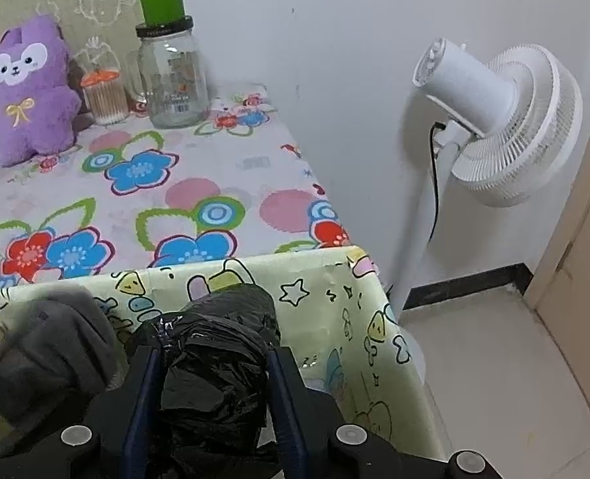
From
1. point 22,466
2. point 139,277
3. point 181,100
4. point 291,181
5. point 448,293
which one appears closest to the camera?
point 22,466

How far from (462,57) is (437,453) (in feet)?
1.830

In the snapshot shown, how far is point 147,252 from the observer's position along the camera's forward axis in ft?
1.028

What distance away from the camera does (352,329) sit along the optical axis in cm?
17.1

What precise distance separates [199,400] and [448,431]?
3.349ft

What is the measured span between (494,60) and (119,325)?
2.289 feet

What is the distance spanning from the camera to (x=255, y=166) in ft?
1.358

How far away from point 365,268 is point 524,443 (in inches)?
41.78

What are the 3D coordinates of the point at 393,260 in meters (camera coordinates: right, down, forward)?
(0.247, 0.048, 0.978)

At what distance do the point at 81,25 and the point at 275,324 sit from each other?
570mm

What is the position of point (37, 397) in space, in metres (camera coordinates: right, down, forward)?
(-0.081, 0.052, 0.103)

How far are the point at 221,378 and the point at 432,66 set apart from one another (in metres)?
0.567

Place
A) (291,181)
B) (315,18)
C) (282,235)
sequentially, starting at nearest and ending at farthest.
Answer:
1. (282,235)
2. (291,181)
3. (315,18)

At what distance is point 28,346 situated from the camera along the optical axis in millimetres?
104

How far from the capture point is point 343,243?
327 mm

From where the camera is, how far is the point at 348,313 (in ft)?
0.587

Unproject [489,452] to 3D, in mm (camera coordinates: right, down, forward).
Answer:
(537, 528, 853)

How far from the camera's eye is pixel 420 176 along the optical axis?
834mm

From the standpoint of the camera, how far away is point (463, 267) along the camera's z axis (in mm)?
1139

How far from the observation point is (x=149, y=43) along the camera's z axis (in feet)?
1.376

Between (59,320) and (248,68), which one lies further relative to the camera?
(248,68)

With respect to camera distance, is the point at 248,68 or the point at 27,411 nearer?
the point at 27,411

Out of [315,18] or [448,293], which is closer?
[315,18]
